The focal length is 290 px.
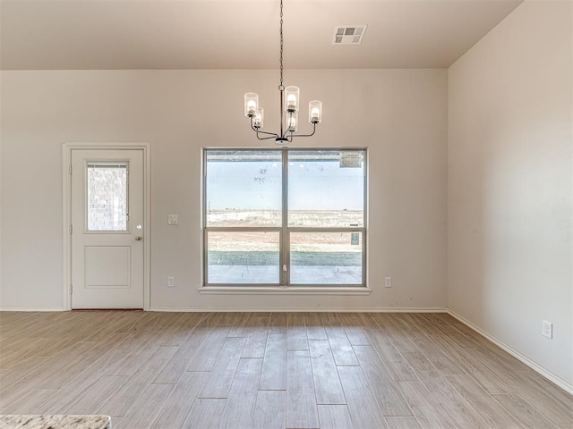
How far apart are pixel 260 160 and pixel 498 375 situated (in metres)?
3.27

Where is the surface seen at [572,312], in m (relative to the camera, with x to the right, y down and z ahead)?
(2.11, 0.72, 2.15)

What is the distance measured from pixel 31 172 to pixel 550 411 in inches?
224

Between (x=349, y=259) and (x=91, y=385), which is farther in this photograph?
(x=349, y=259)

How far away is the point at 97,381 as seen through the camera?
2.28 metres

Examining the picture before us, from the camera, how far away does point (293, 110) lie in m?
2.26

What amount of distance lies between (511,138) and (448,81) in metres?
1.40

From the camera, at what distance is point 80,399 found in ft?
6.77

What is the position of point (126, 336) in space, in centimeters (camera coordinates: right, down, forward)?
(-168, 128, 305)

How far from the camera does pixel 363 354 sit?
2.67 meters

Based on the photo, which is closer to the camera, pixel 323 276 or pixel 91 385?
pixel 91 385

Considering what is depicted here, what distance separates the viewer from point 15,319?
3.51 m

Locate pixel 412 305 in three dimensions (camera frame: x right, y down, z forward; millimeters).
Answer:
(1618, 1169, 3746)

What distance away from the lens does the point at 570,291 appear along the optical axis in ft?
7.14

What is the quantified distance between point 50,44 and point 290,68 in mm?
2690

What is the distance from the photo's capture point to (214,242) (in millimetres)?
3916

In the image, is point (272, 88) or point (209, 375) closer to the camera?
point (209, 375)

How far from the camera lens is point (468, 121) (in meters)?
3.32

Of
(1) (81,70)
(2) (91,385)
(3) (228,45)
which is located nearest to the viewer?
(2) (91,385)

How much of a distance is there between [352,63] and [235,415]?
377 cm

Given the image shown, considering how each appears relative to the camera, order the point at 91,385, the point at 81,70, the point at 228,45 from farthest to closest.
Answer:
1. the point at 81,70
2. the point at 228,45
3. the point at 91,385

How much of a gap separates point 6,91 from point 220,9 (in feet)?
10.6

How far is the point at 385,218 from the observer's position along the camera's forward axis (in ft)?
12.3
